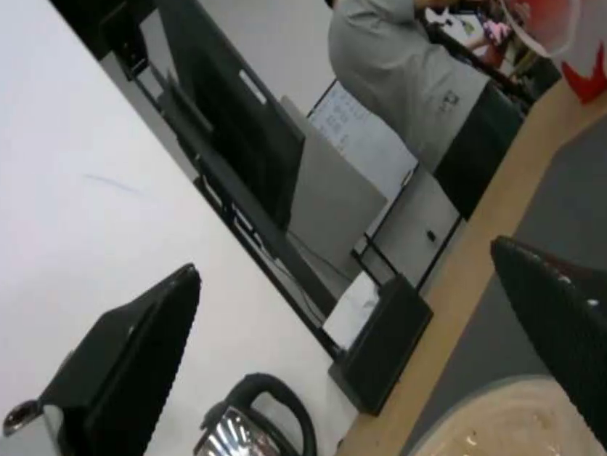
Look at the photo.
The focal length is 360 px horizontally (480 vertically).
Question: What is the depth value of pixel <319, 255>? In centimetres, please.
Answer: 207.4cm

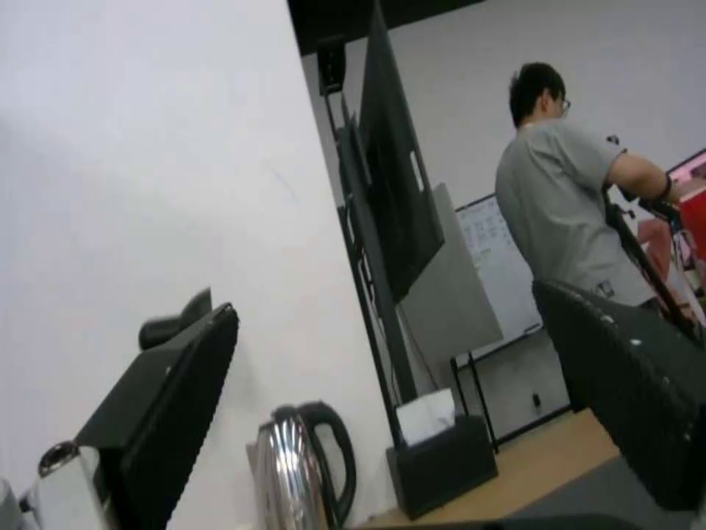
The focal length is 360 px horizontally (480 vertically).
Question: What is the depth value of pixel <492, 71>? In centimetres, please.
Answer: 324.6cm

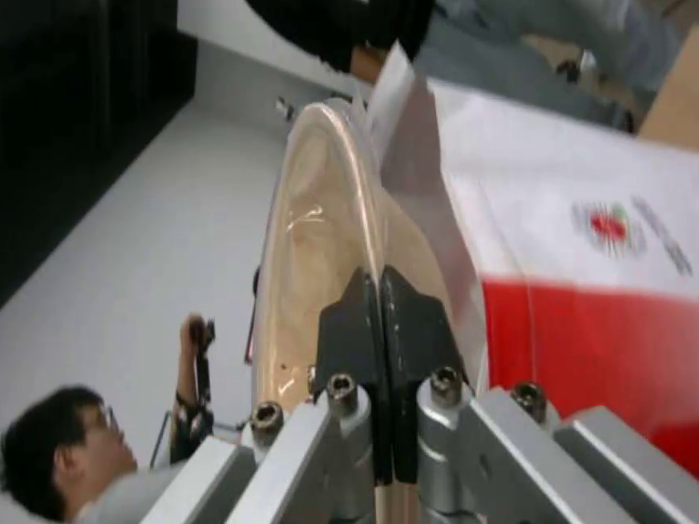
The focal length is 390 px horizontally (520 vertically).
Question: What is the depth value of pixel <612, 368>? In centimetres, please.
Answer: 20.3cm

